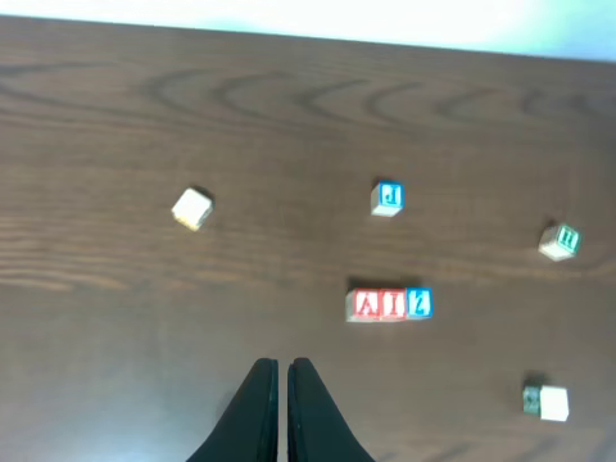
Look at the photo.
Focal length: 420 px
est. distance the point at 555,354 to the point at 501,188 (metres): 0.22
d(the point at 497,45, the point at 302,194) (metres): 0.40
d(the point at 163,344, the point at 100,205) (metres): 0.17
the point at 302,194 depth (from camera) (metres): 0.51
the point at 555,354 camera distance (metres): 0.52
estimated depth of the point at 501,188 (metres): 0.58
